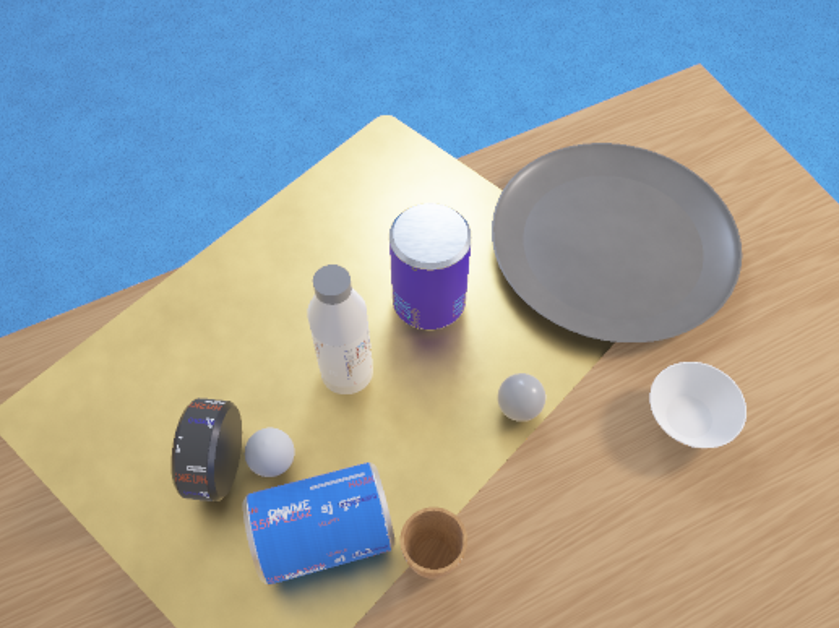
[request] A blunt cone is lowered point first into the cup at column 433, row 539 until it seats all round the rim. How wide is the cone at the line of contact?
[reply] 1.9 in
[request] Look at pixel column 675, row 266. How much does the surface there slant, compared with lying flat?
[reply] 0 deg
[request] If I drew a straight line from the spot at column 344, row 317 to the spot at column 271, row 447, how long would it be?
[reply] 5.1 in
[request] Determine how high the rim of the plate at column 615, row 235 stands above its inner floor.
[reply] 0.6 in
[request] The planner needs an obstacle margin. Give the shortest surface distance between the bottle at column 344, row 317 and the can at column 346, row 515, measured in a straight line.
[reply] 3.5 in
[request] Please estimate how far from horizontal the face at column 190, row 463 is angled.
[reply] 38 deg
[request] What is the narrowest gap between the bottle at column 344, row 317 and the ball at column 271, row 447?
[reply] 2.5 in
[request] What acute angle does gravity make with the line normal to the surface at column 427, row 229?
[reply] 0 deg
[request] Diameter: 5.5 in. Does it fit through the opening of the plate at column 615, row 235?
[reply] yes
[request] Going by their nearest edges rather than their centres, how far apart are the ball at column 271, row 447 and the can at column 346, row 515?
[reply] 0.9 in
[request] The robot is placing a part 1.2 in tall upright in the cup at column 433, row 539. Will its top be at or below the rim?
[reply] yes
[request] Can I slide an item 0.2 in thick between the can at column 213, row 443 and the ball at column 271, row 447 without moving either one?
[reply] yes
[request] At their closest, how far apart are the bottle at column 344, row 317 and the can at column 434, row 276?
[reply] 2.0 in
